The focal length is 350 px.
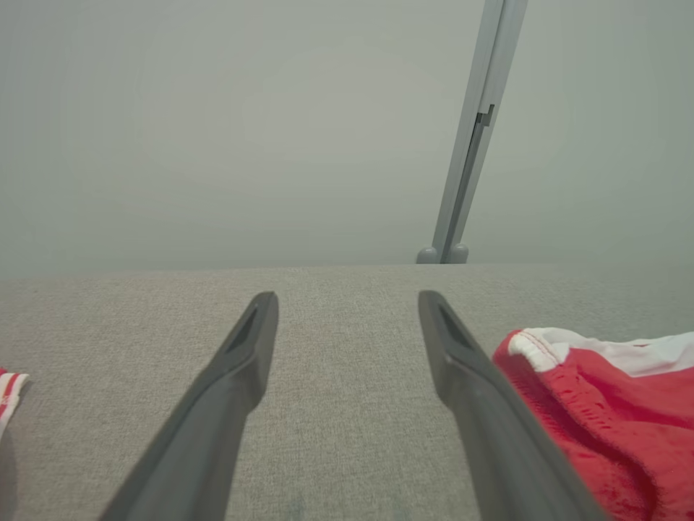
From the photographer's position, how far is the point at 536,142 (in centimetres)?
64.4

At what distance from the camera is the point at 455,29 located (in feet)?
1.740

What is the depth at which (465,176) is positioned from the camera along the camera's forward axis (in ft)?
2.161

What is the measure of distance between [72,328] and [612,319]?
457 millimetres

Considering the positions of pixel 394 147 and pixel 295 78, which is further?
pixel 394 147

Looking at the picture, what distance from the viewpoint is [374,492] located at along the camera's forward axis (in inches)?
6.60

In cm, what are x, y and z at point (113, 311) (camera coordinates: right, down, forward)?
(-18.7, 4.1, 28.5)

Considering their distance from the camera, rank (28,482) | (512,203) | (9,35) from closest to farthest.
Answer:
(28,482) < (9,35) < (512,203)

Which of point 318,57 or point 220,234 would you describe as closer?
point 318,57

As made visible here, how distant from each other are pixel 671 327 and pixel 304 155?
515 millimetres

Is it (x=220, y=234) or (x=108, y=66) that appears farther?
(x=220, y=234)

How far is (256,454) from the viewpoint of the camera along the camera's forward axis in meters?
0.181

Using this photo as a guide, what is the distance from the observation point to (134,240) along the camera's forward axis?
0.600 m

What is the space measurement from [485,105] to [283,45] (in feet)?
1.115

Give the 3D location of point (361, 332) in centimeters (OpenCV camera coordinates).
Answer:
(1.2, 5.6, 27.5)

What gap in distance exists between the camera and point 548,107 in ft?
2.019

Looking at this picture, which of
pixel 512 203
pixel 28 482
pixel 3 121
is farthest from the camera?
pixel 512 203

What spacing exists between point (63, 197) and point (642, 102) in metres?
1.001

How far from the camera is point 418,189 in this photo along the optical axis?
2.116ft

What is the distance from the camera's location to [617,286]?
0.384 m

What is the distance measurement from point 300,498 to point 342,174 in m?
0.514

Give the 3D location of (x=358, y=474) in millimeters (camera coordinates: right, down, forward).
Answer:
(6, 109, 175)

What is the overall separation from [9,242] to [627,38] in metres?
1.066
